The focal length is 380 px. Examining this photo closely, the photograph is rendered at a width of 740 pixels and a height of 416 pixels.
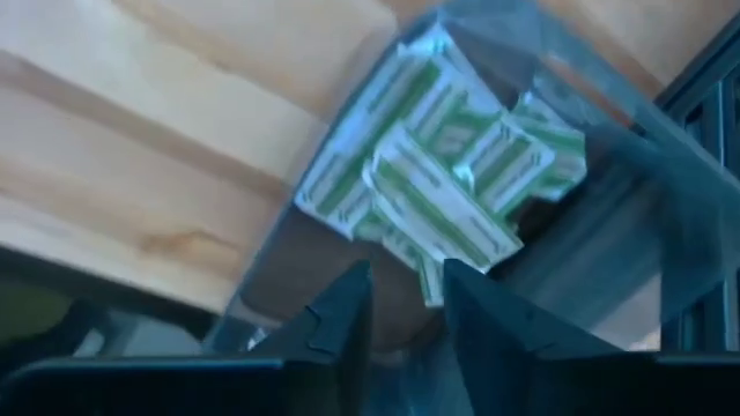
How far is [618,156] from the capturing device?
0.190 m

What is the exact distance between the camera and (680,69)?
0.597 ft

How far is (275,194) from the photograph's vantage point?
0.627 feet

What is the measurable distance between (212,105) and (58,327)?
6.83 inches

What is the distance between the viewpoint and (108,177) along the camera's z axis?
0.572 ft

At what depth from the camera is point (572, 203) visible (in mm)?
200

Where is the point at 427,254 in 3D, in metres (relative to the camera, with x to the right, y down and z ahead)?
(0.026, 0.025, 0.198)

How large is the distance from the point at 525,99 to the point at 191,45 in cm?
14.8

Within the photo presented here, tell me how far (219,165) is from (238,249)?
5.1cm

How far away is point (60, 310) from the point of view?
212 millimetres

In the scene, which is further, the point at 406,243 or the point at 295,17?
the point at 406,243

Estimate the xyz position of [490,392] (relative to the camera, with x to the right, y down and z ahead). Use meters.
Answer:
(0.022, 0.036, 0.073)

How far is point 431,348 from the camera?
239mm

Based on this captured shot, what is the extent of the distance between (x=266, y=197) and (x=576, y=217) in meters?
0.163

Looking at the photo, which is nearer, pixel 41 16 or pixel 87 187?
pixel 41 16

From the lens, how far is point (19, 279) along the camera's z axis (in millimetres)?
195

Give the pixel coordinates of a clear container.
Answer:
(601, 198)
